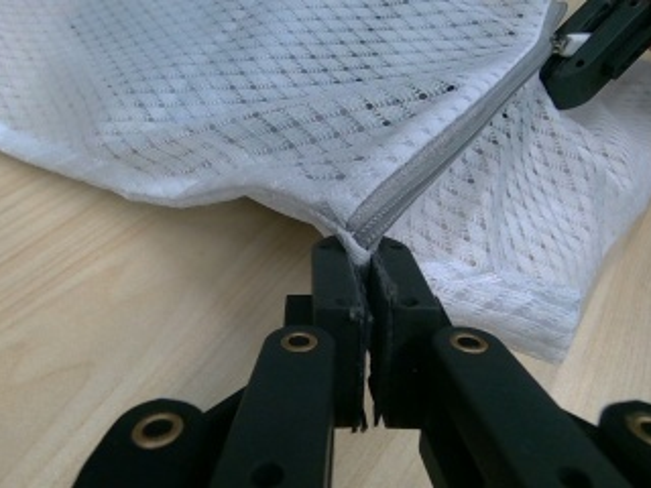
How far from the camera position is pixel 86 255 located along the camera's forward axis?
160mm

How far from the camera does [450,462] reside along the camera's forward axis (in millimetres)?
68

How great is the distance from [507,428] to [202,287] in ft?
0.407

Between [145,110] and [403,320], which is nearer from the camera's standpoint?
[403,320]

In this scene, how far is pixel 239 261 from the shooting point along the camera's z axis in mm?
167

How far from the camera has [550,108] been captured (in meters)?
0.177

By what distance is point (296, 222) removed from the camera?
0.181 metres

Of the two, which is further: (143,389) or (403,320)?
(143,389)

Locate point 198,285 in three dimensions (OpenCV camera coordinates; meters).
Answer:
(-0.046, 0.015, 0.159)

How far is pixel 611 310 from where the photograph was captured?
17.5 cm

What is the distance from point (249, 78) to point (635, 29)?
0.145 m

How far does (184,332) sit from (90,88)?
115 mm

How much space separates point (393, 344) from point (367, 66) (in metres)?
0.116

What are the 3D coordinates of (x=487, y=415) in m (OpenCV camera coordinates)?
(0.021, 0.022, 0.056)

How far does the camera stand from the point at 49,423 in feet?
0.417

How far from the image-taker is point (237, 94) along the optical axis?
0.165 metres

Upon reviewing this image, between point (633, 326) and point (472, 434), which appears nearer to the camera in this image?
point (472, 434)

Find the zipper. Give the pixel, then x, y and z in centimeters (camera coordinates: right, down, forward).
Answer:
[440,153], at (3.4, -2.7, 13.1)
